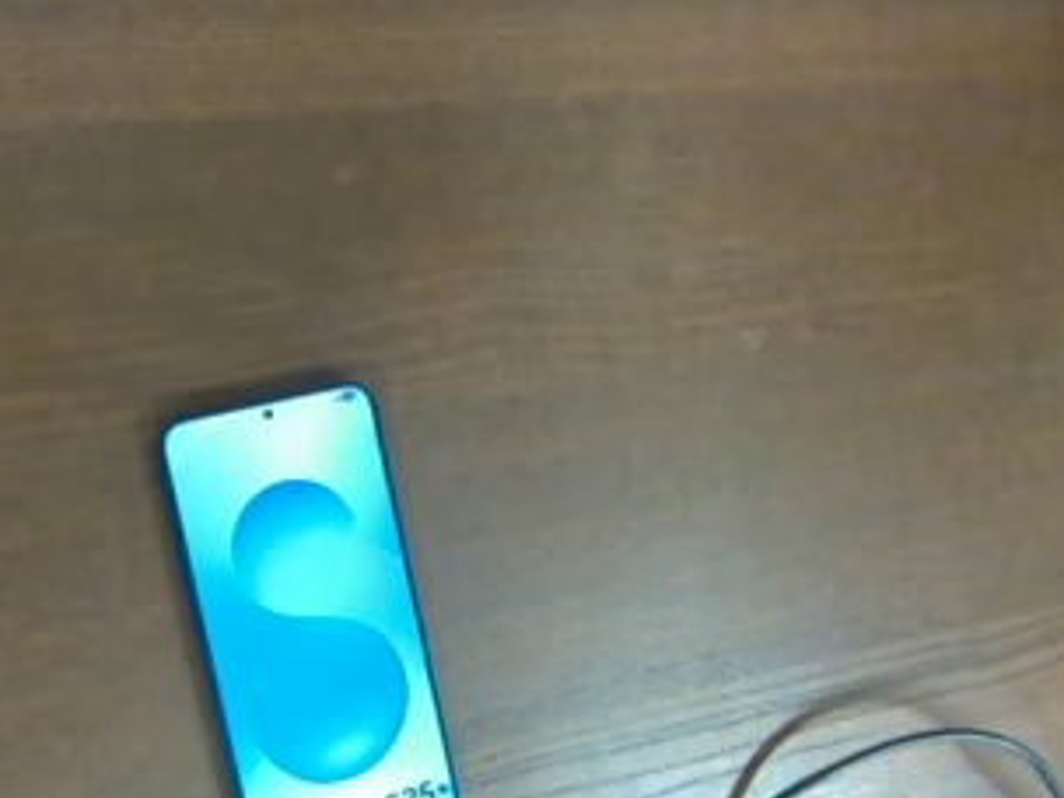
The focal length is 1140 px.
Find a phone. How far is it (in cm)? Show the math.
Position in the image: (281, 481)
Opposite edges: (208, 656), (417, 611)
Span in pixels = √((417 − 208)² + (656 − 611)²) = 214 px
Real span ≈ 7.3 cm
Distance = focal length × real span / span in pixels = 1140 × 7.3 / 214 = 38.9 cm
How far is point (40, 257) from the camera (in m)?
0.362
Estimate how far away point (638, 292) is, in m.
0.445
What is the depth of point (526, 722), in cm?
42.0
